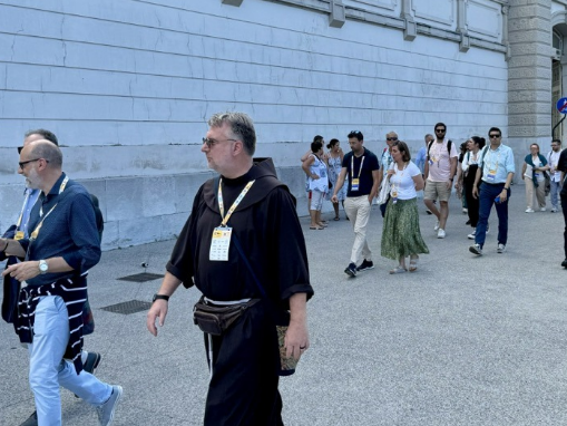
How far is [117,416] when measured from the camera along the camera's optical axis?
459 centimetres

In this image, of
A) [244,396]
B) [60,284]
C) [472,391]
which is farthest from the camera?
[472,391]

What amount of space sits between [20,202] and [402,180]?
5040 mm

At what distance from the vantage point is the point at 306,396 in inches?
190

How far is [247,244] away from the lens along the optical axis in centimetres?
330

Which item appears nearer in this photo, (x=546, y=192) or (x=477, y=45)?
(x=546, y=192)

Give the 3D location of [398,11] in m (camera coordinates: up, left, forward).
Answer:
(4.91, -2.81, 18.13)

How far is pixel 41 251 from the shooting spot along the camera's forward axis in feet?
13.0

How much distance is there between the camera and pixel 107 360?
578 centimetres

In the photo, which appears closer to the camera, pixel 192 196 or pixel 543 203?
pixel 192 196

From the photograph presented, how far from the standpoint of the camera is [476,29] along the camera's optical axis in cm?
2136

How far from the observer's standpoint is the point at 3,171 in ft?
33.1

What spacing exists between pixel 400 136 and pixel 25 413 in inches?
572

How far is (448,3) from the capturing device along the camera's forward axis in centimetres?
2008

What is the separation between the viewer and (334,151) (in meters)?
15.2

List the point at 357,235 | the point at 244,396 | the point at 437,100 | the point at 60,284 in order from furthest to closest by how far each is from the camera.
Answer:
the point at 437,100 > the point at 357,235 > the point at 60,284 > the point at 244,396

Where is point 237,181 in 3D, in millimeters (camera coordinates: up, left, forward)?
(144, 205, 3418)

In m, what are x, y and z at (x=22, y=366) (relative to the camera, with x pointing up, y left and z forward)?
(-1.13, 1.92, 5.69)

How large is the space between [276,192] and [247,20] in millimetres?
10982

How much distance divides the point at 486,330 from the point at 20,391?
365 cm

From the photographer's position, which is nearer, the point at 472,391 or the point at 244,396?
the point at 244,396

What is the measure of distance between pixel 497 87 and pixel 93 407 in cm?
2022

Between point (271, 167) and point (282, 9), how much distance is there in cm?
1168
